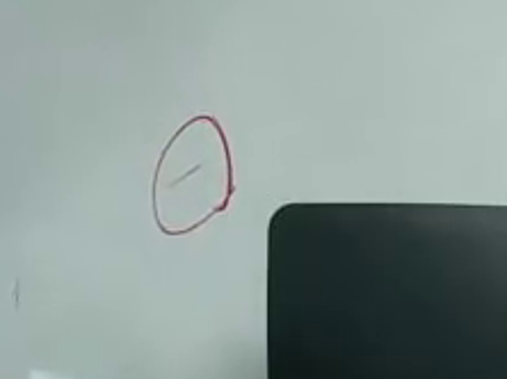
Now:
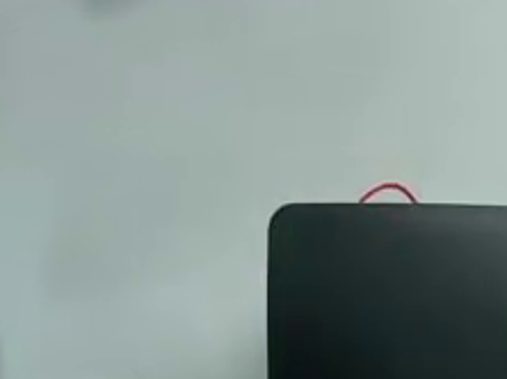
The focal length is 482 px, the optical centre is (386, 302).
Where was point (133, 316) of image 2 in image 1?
[18, 229]
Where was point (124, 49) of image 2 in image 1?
[35, 20]
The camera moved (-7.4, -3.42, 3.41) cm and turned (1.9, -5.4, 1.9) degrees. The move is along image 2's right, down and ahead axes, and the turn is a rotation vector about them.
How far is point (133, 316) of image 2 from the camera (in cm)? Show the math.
Match in image 1: (18, 229)
Lens distortion: too large to triangulate
Depth by eye ≈ 20.0 cm
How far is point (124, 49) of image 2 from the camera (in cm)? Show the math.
Match in image 1: (35, 20)
Lens distortion: too large to triangulate
Depth by eye ≈ 20.2 cm
